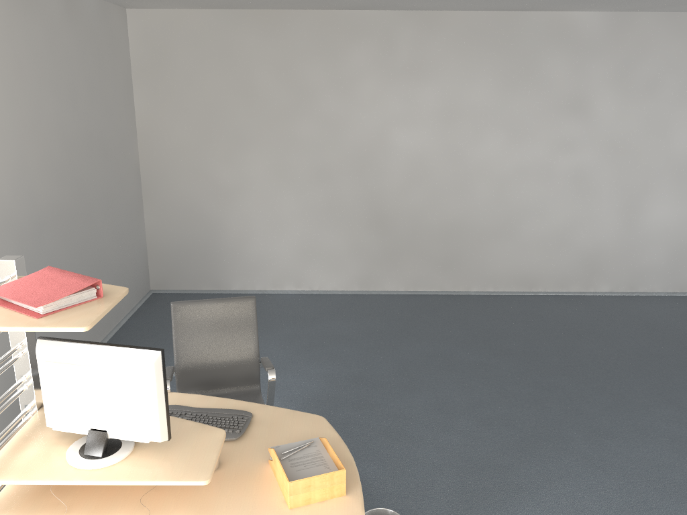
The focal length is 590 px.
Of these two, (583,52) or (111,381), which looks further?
(583,52)

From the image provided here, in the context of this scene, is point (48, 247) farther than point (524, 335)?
No

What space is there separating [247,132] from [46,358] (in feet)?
14.3

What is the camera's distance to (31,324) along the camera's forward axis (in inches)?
77.6

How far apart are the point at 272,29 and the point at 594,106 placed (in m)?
3.41

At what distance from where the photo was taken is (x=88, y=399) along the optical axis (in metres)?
2.24

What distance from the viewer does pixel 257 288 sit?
6.74 meters

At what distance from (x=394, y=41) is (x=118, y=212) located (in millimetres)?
3218

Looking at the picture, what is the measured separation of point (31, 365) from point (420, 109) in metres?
4.70

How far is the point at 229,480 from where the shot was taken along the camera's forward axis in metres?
2.36

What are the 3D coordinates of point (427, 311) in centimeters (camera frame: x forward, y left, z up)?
(621, -87, -56)

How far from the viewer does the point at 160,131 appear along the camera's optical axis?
6.26 meters

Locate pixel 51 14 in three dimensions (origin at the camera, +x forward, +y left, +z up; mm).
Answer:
(4422, 2167, 1808)

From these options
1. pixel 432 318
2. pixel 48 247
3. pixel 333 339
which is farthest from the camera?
pixel 432 318

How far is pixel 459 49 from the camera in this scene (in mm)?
6043

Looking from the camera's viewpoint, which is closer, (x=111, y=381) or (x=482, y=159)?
(x=111, y=381)

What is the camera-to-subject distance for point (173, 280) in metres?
6.71

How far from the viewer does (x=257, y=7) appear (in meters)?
5.81

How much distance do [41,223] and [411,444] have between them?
119 inches

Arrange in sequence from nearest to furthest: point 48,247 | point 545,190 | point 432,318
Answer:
point 48,247 < point 432,318 < point 545,190

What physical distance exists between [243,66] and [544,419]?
4.37 meters

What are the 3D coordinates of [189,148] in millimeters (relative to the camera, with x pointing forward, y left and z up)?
(6311, 1633, 1156)

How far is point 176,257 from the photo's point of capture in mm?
6639
